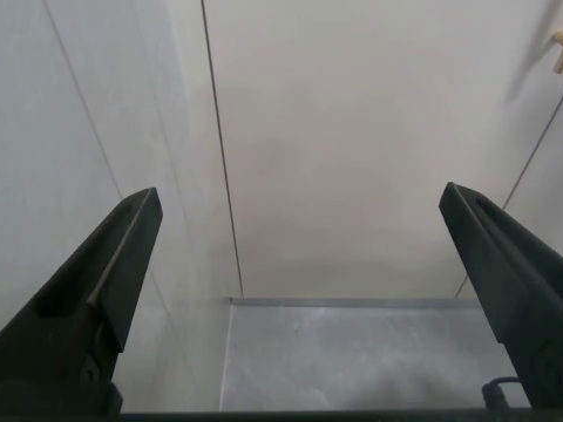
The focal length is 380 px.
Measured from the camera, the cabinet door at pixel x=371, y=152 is 483mm away.
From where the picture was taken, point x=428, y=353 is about 764mm away.
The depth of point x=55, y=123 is 185mm.
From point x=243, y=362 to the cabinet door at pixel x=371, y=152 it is 494mm.
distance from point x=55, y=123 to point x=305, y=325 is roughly 699mm
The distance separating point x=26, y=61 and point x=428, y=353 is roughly 808mm.
